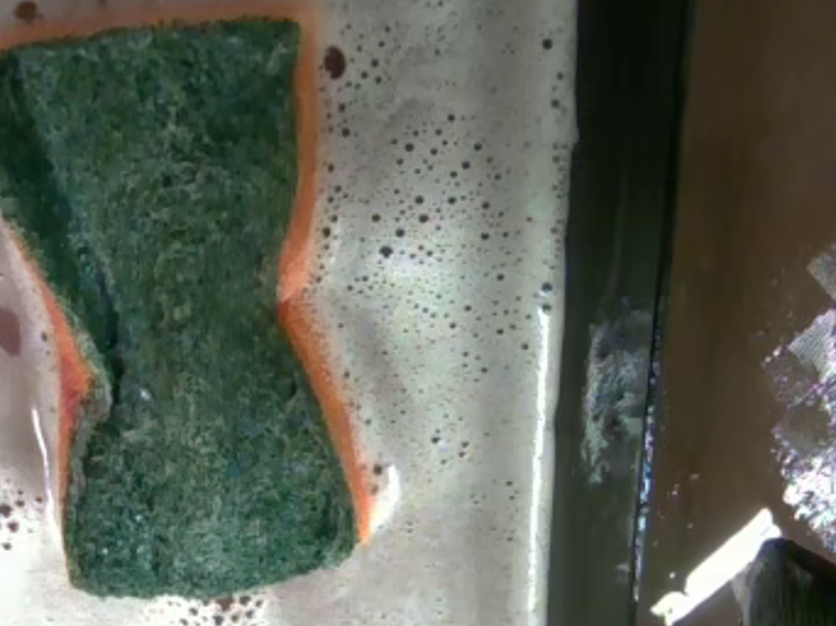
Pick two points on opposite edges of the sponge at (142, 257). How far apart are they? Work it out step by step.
Actual span ≈ 8.8 cm
Edge pixels: (117, 30), (180, 594)
Span in pixels = √((180 − 117)² + (594 − 30)²) = 568 px
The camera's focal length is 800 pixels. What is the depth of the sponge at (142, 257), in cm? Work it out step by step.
Distance from the camera = focal length × actual span ÷ span in pixels = 800 × 8.8 ÷ 568 = 12.4 cm
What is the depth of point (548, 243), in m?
0.134
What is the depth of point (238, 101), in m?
0.108
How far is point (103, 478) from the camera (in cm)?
12.6
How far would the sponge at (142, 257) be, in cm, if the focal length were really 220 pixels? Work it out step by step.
Distance from the camera = focal length × actual span ÷ span in pixels = 220 × 8.8 ÷ 568 = 3.4 cm
